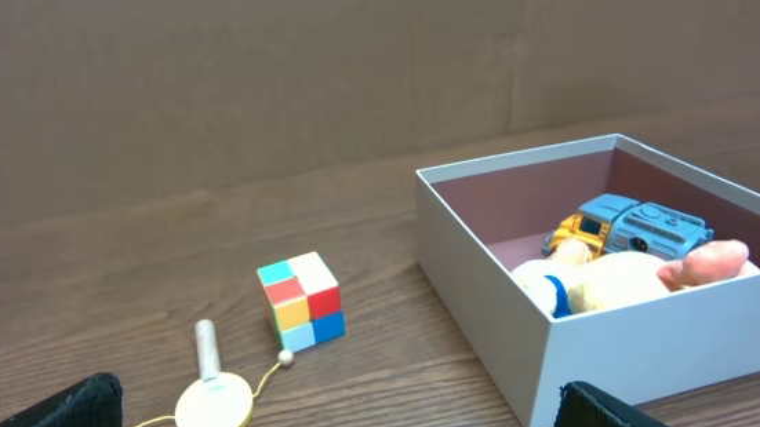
left or right from the fingertips to the colour cube = left
the toy truck horizontal side vs hand = right
the toy truck ahead of fingertips along the approach axis (millimeters) = 224
